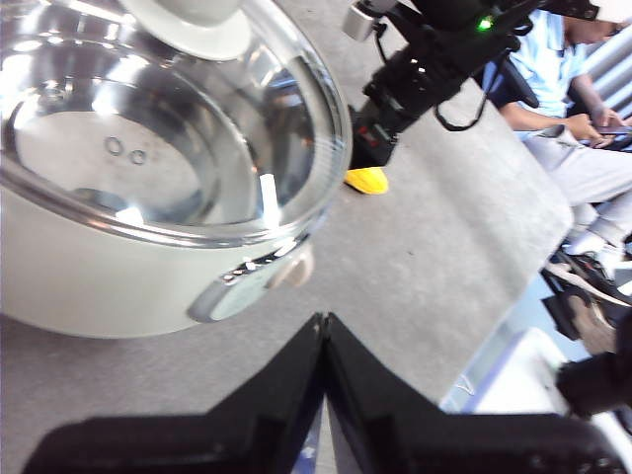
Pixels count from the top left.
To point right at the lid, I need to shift 11.2 centimetres to the left and 4.2 centimetres up.
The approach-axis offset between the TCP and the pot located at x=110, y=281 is 7.8 centimetres.
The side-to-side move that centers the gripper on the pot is 9.7 centimetres to the left.
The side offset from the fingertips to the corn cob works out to 4.5 centimetres to the right.
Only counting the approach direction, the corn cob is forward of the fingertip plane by 37.3 centimetres.
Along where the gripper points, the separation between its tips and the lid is 25.4 centimetres.
